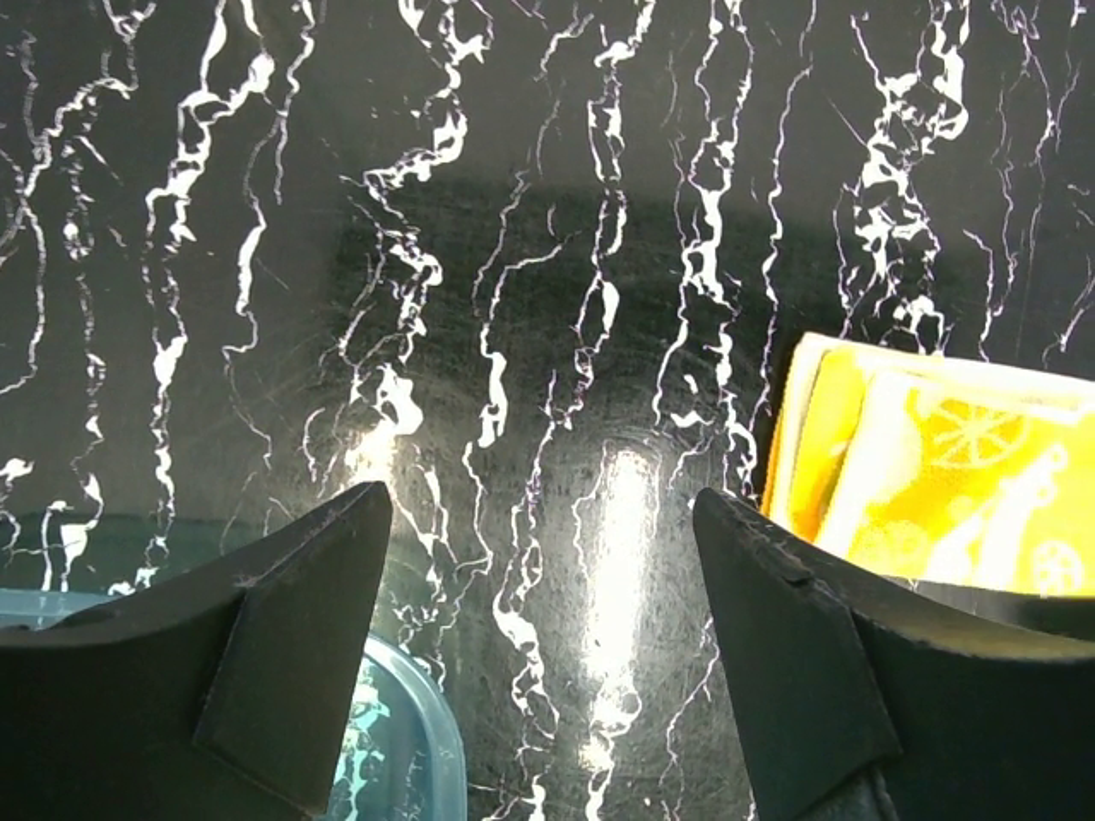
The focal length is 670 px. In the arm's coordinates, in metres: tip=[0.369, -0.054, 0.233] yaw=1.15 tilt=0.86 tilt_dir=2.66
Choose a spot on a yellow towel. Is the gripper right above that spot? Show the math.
Yellow towel: pixel (936, 469)
Where the gripper would land: (514, 447)
Gap right in the image ≈ 0.223 m
Gap up in the image ≈ -0.008 m
Image right, in the arm's axes = (cos(yaw), sin(yaw)) = (cos(1.15), sin(1.15)) = (0.408, 0.913)
Image up, in the arm's axes = (-sin(yaw), cos(yaw)) = (-0.913, 0.408)
Move = gap right · image right + gap up · image up = 0.223 · (0.408, 0.913) + (-0.008) · (-0.913, 0.408) = (0.098, 0.200) m
Goal = tip + move = (0.369, -0.054) + (0.098, 0.200) = (0.467, 0.146) m
Distance to move = √(0.098² + 0.200²) = 0.223 m
Lined up (within 0.02 m)? 0.223 ≥ 0.02, so no
